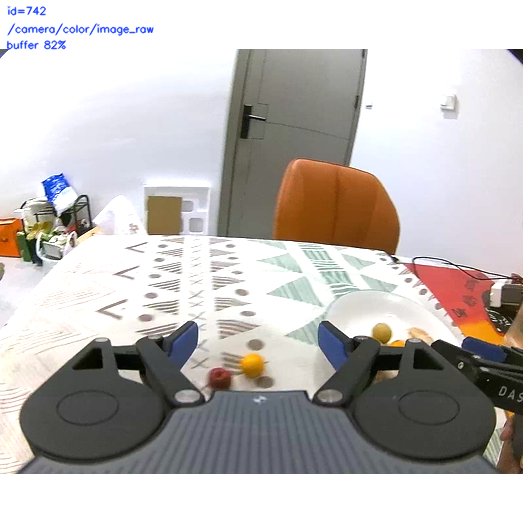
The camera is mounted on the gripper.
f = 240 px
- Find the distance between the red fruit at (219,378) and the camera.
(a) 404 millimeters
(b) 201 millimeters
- (b) 201 millimeters
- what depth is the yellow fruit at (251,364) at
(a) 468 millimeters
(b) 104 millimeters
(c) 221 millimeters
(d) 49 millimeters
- (c) 221 millimeters
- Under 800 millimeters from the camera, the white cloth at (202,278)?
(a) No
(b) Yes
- (b) Yes
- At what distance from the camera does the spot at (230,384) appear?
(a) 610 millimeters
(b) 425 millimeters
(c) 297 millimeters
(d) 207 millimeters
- (d) 207 millimeters
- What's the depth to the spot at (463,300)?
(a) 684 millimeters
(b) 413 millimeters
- (b) 413 millimeters
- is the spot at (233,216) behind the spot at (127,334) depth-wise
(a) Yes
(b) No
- (a) Yes
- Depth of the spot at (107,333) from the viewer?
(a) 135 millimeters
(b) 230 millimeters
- (b) 230 millimeters
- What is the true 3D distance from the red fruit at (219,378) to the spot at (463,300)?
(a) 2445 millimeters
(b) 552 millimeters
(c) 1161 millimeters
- (b) 552 millimeters
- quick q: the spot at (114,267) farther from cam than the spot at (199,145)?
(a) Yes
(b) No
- (b) No
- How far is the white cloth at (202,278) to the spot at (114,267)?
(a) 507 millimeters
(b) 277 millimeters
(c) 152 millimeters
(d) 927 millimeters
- (c) 152 millimeters
